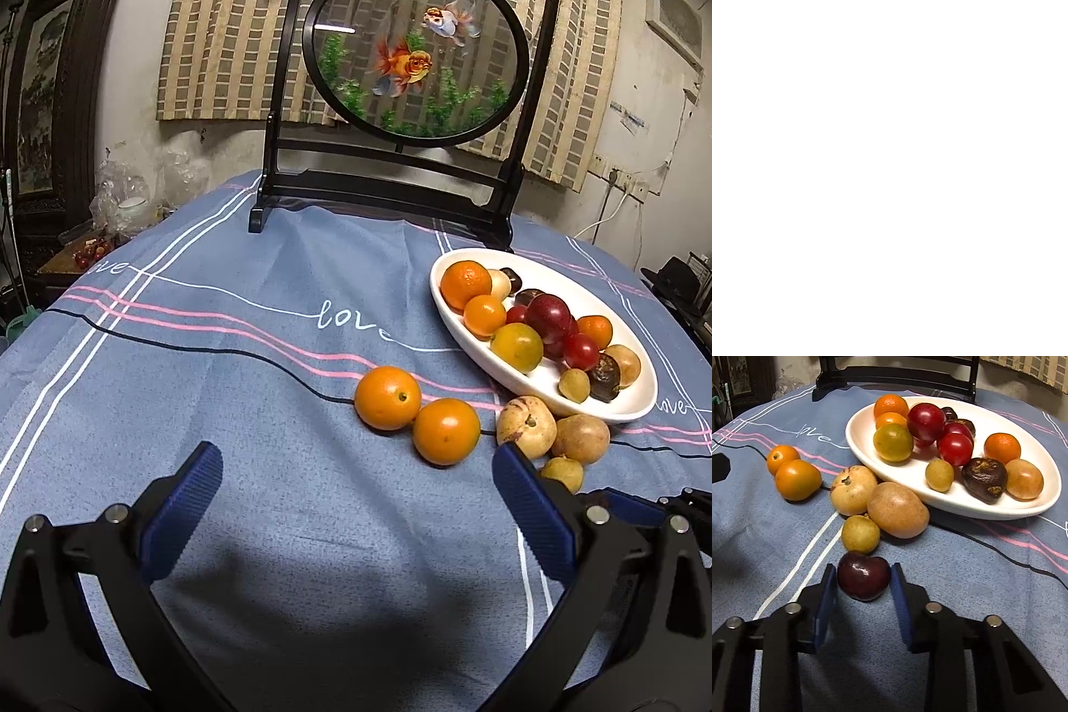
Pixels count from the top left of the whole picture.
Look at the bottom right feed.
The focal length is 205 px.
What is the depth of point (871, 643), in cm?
10.4
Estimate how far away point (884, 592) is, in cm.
12.7
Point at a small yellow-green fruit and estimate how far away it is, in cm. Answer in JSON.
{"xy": [860, 534], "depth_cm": 13.2}
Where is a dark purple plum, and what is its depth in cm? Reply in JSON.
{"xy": [863, 575], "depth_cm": 11.1}
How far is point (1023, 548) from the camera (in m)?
0.129
